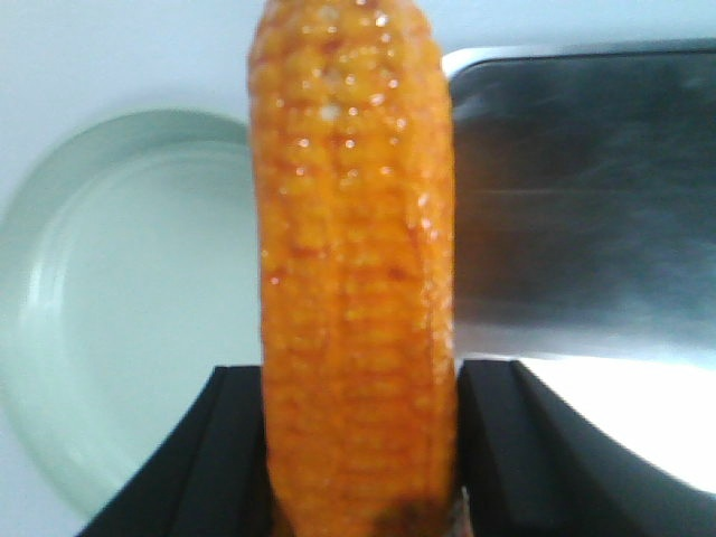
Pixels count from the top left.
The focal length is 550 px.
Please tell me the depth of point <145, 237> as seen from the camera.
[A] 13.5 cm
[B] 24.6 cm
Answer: [B]
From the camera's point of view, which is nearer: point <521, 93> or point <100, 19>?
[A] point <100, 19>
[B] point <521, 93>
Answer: [B]
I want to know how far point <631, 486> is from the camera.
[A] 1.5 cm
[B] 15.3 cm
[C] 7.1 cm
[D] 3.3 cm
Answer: [C]
